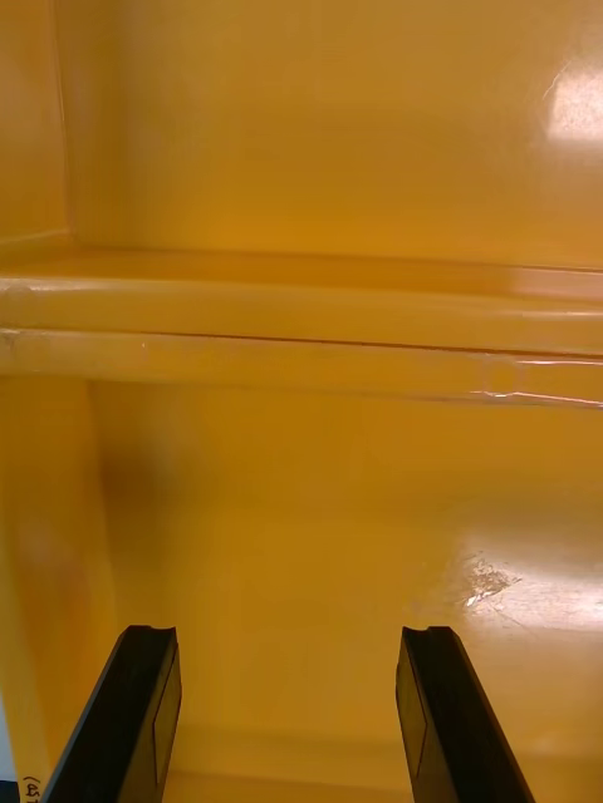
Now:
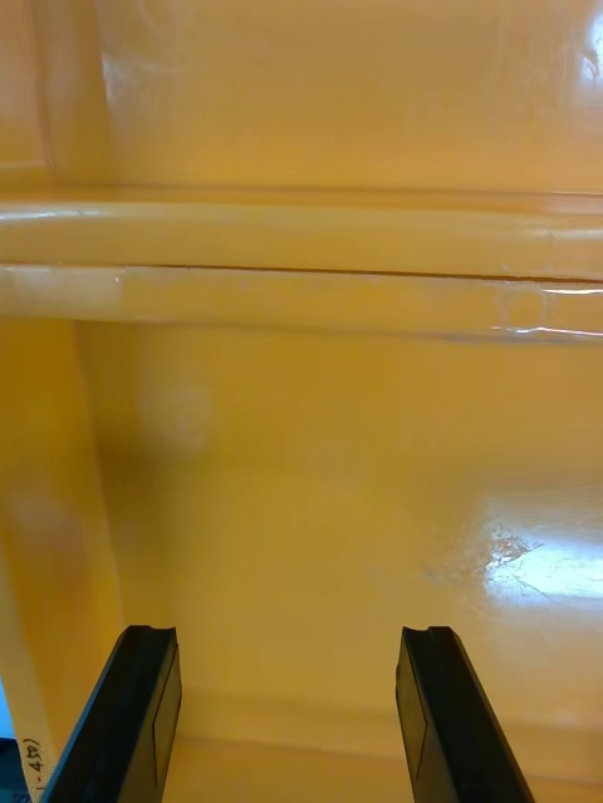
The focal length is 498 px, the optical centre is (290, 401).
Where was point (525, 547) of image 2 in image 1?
[505, 582]
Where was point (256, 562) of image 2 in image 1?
[252, 596]
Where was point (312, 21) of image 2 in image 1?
[315, 114]
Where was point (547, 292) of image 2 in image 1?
[521, 363]
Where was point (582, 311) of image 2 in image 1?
[550, 379]
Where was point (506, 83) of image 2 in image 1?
[484, 171]
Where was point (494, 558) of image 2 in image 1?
[476, 593]
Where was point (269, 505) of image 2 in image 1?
[266, 541]
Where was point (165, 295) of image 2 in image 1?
[186, 359]
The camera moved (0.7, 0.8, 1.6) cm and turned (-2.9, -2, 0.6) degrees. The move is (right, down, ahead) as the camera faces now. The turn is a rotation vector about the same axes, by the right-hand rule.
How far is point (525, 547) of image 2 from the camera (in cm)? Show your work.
Same point in image 1: (505, 582)
Lens distortion: small
With the camera's turn undone = (505, 582) rotated by (2.9, 2, -0.6) degrees = (524, 554)
Shift in y = 554 − 547 = 7 px, too small to triangulate
Estimated depth ≈ 22.5 cm
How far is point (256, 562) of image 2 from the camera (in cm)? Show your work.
Same point in image 1: (252, 596)
Lens distortion: small
With the camera's turn undone = (252, 596) rotated by (2.9, 2, -0.6) degrees = (272, 567)
Shift in x = 272 − 256 = 16 px
Pixels from centre = 272 − 290 = -18 px
Depth = (focal length × move right − pixels from centre × move ahead) ÷ shift = (498 × 0.7 − (-18) × 1.6) ÷ 16 = (348.6 − (-28.8)) ÷ 16 = 377.4 ÷ 16 = 23.6 cm
